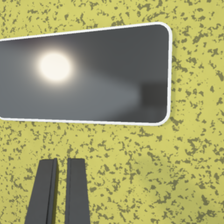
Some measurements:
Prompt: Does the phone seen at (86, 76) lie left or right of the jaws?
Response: right

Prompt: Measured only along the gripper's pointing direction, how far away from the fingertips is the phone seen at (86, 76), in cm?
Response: 7.5

